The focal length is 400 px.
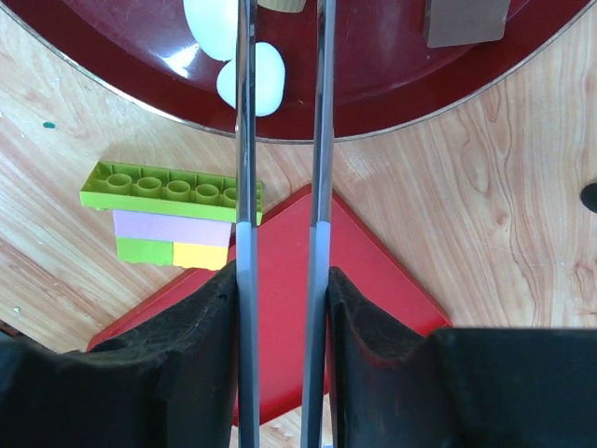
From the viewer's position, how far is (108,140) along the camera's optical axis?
22.3 cm

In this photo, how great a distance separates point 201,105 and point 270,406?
334 mm

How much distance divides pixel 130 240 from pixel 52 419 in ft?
0.655

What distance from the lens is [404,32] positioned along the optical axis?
0.196 meters

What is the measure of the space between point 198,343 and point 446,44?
0.174m

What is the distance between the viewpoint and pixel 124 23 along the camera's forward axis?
183mm

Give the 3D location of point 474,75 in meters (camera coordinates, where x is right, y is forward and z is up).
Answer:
(0.087, 0.196, 0.074)

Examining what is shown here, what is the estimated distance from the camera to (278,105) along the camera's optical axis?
0.637 feet

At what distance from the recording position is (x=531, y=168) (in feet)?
0.844

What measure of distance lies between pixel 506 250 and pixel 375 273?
0.101 metres

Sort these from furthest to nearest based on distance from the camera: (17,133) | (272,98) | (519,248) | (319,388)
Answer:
(519,248)
(17,133)
(272,98)
(319,388)

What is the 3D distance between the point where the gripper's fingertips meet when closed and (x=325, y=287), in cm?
3.1

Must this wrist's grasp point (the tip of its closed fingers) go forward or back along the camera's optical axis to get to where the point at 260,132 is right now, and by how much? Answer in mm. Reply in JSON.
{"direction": "forward", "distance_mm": 49}

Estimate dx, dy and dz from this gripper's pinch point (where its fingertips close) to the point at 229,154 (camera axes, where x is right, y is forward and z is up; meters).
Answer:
(-0.035, 0.085, 0.058)

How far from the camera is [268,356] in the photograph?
364 millimetres

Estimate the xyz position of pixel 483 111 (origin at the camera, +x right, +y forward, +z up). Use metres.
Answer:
(0.107, 0.230, 0.065)

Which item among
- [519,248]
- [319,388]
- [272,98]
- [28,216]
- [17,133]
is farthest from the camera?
[519,248]

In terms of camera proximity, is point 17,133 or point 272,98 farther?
point 17,133

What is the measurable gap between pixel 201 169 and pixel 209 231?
0.126 feet

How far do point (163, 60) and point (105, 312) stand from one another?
0.677ft

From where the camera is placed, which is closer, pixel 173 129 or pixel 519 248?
pixel 173 129

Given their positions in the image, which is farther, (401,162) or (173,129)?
(401,162)

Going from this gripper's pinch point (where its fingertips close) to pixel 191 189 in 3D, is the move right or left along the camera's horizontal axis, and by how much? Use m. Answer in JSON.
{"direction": "left", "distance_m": 0.058}

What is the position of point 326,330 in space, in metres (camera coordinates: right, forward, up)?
(0.009, 0.121, -0.032)

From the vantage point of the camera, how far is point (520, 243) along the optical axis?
0.300 meters

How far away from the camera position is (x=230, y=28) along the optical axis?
0.568ft

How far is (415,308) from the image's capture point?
0.338m
